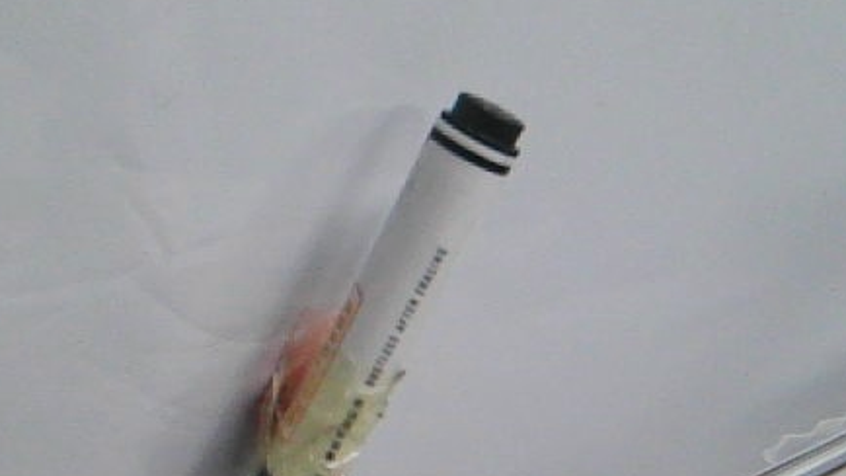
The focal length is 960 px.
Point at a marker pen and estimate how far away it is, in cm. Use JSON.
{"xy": [338, 371], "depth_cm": 18.6}
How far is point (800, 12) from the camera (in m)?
0.230
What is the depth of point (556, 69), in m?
0.191
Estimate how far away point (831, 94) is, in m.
0.261
